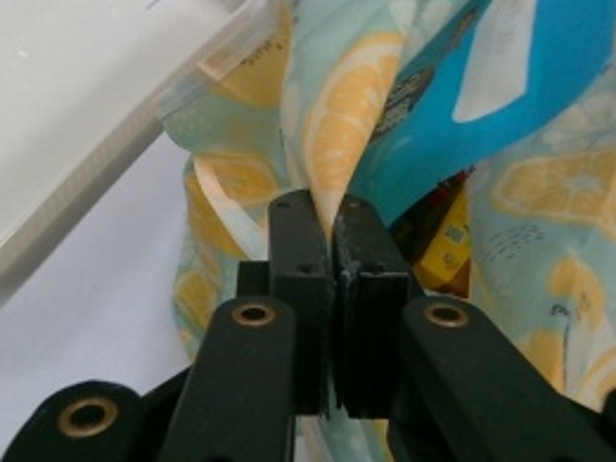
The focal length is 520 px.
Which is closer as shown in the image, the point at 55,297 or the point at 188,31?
the point at 55,297

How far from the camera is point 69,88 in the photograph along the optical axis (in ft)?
1.127

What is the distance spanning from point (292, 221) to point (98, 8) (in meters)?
0.368

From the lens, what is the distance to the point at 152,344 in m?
0.290

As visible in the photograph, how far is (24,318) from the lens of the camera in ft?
0.892

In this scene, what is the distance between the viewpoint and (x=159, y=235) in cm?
32.0

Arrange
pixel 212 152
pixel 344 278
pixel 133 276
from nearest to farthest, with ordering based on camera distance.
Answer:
pixel 344 278 < pixel 212 152 < pixel 133 276

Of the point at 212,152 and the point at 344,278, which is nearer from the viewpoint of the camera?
the point at 344,278

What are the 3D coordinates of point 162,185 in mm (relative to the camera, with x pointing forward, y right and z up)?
(337, -98, 30)

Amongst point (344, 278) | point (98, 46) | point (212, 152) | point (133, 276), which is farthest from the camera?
point (98, 46)

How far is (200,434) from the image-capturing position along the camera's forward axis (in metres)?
0.053

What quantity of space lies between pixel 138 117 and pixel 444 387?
1.001 feet

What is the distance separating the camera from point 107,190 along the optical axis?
1.053ft

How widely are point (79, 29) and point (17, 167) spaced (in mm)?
127

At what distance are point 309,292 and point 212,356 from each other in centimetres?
2.2

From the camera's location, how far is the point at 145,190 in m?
0.330

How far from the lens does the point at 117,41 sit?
0.375 m

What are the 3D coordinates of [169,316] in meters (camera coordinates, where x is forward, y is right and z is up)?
(0.300, -0.083, -0.051)

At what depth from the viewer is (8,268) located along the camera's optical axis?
27.7 centimetres

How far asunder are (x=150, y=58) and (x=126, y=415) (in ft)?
1.211

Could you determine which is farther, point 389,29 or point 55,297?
point 55,297

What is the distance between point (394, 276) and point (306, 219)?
24mm

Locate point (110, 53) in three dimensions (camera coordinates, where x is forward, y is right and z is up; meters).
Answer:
(0.368, -0.147, 0.132)
